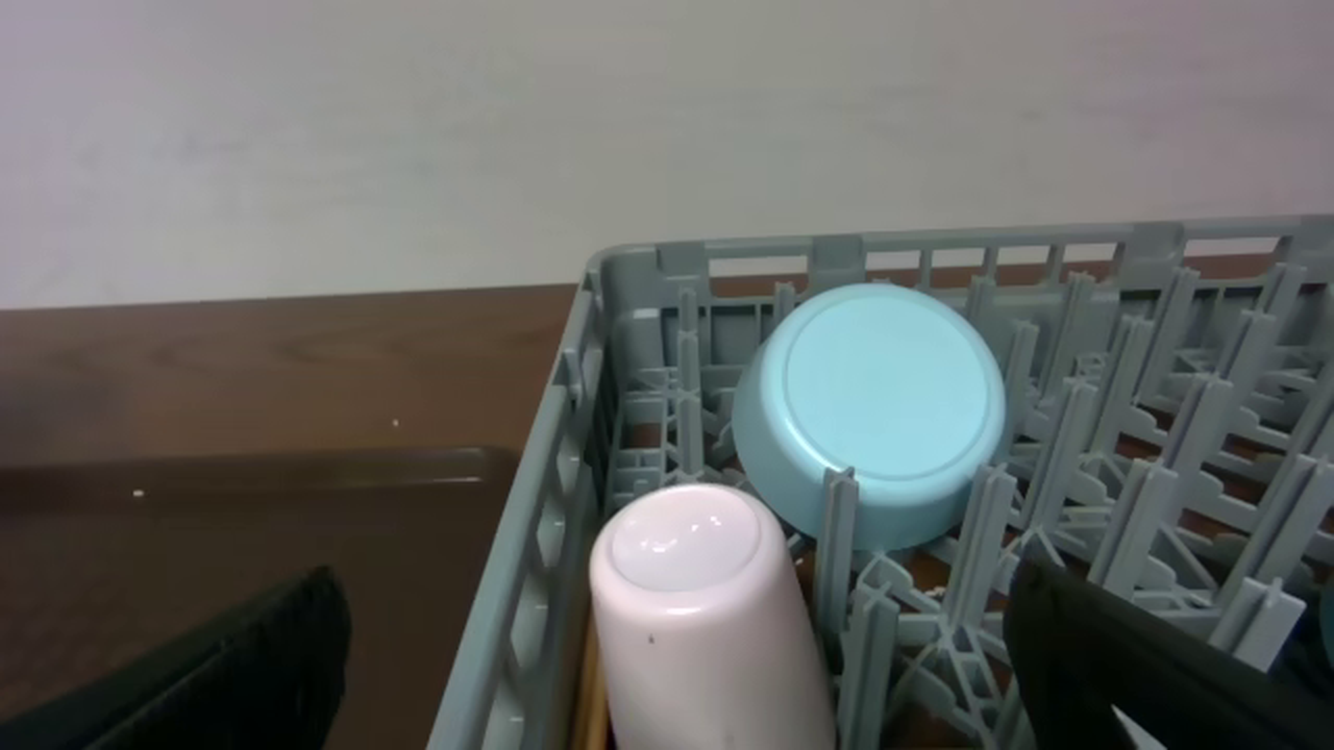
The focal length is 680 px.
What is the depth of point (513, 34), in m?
0.520
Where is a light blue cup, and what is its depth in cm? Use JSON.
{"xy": [868, 388], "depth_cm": 26.7}
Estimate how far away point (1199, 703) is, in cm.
6.1
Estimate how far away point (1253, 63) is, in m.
0.508
